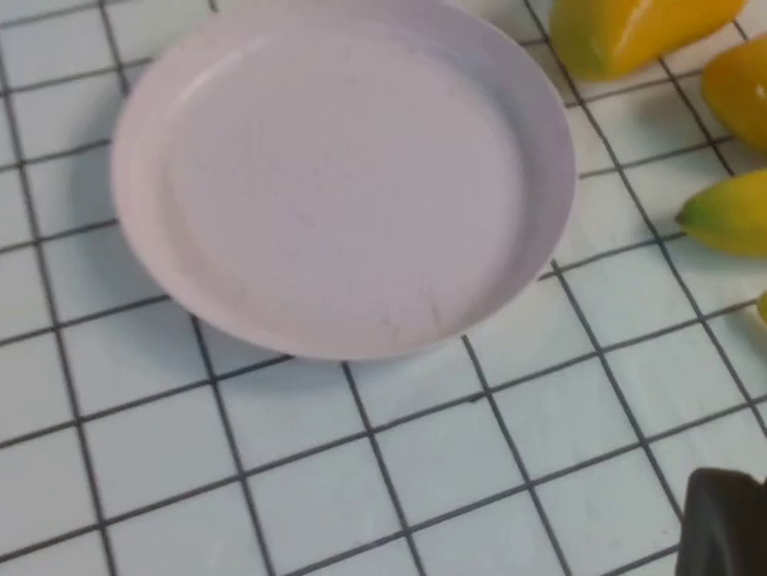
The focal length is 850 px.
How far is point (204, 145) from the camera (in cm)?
36.0
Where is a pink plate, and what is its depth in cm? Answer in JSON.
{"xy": [340, 170], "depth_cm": 36.0}
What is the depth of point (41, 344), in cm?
32.0
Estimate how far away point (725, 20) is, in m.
0.384
